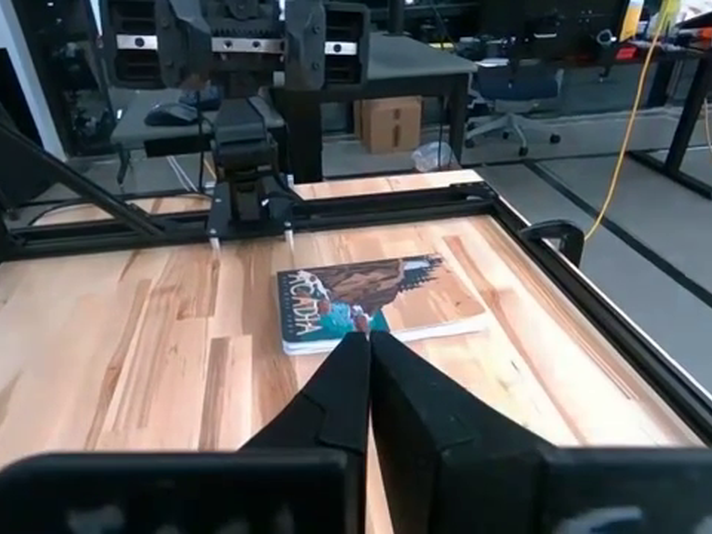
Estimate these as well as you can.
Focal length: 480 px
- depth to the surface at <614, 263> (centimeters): 212.3
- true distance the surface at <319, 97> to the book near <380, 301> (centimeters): 62.0
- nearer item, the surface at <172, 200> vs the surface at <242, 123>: surface at <242, 123>
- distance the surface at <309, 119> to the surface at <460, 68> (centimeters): 33.3
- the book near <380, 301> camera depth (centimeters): 54.8
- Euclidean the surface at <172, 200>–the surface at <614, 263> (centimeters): 194.3
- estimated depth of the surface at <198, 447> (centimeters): 39.3
